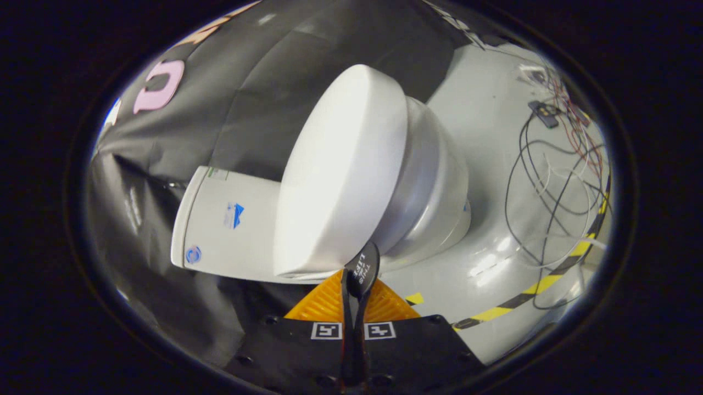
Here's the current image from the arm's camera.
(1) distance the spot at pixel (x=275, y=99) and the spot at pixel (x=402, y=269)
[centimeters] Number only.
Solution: 78.4
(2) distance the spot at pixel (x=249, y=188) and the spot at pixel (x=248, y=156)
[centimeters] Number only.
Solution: 25.2
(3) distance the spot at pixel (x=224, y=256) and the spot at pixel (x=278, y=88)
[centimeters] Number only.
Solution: 61.4
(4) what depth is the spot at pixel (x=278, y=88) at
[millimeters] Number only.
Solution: 445
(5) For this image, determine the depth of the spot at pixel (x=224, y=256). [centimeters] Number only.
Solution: 33.7
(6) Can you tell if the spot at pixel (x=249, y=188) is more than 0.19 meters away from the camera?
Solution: yes
